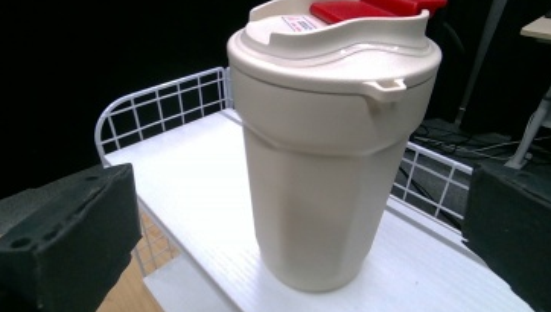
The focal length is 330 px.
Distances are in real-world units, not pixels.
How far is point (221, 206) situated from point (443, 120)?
7.008 ft

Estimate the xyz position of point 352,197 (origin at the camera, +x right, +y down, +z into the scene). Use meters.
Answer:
(0.034, 0.018, 0.148)

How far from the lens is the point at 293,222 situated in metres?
0.163

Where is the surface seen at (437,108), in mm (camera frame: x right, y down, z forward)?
(1020, -298, 2084)

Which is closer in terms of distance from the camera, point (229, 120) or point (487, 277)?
point (487, 277)

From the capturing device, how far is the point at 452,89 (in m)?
1.992

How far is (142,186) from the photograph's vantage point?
0.277 metres

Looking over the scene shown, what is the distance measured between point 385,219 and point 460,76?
2032 millimetres

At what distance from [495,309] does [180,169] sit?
24.8 centimetres

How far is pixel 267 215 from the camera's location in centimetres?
17.5

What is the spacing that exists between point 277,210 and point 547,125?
188.3 cm

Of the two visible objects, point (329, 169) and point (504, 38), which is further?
point (504, 38)

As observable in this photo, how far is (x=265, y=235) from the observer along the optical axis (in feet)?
0.618

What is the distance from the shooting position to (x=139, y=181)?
282 millimetres

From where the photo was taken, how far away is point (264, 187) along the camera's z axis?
0.534ft

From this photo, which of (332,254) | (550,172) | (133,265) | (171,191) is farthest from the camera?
(550,172)

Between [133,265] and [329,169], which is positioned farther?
[133,265]

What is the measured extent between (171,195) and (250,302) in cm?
11.5

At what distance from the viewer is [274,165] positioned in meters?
0.147

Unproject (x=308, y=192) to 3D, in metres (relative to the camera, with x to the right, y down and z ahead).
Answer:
(0.014, 0.016, 0.146)

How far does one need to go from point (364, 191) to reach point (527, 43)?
6.809 feet

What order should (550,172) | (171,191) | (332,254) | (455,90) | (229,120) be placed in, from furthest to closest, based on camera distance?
(455,90), (550,172), (229,120), (171,191), (332,254)

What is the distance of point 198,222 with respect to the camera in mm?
244
